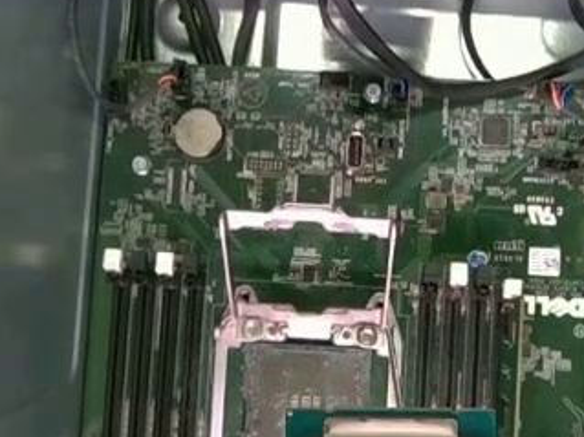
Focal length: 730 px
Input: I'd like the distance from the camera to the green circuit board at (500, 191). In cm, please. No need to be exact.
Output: 30 centimetres
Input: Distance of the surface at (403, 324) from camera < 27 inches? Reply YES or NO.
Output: YES
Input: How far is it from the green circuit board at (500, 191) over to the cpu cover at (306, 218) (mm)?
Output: 81 millimetres
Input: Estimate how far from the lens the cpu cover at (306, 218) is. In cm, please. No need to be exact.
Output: 29 centimetres
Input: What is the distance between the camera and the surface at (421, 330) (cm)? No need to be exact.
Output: 29 centimetres
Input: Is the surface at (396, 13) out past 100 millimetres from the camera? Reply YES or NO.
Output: YES
